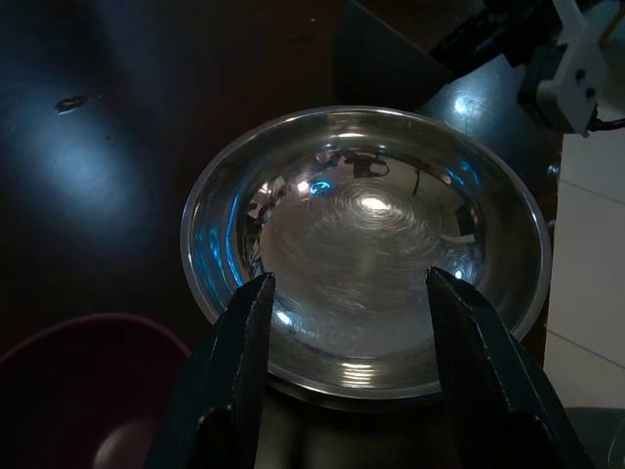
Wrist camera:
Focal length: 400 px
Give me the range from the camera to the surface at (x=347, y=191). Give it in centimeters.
25 centimeters

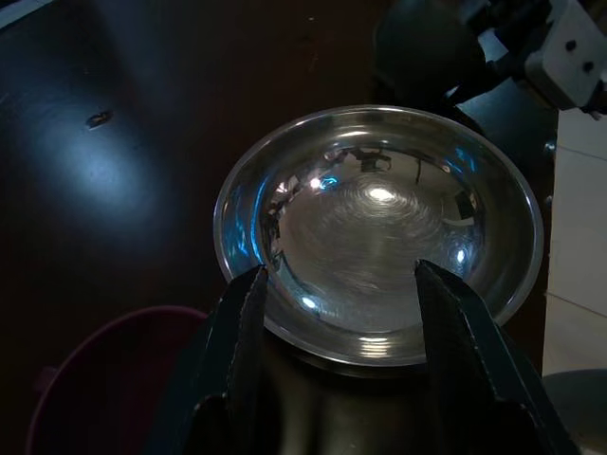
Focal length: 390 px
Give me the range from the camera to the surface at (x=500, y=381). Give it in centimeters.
7 centimeters

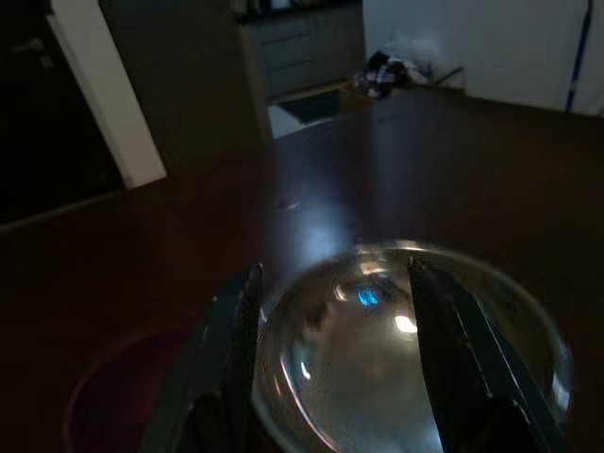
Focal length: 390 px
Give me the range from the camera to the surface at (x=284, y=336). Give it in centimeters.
24 centimeters

